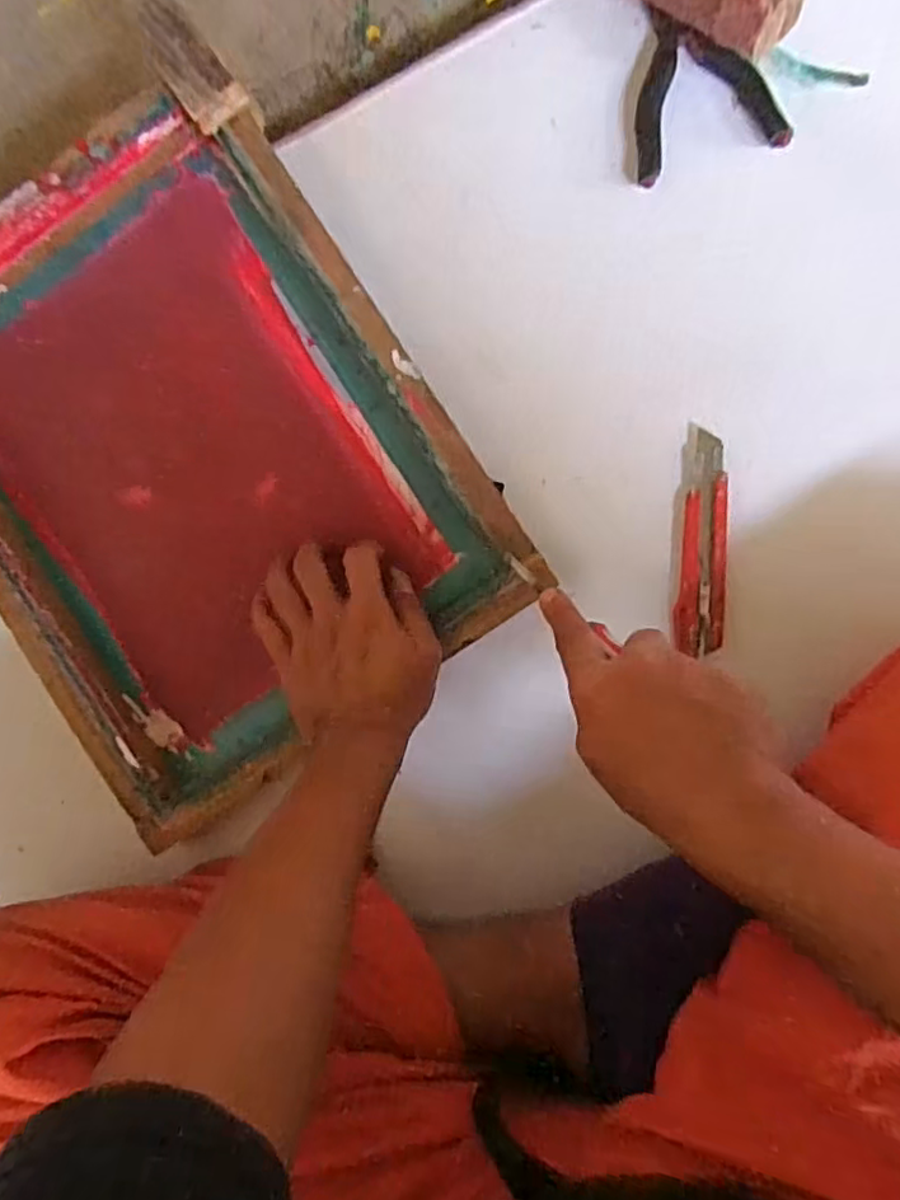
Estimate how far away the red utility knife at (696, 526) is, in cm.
51.9
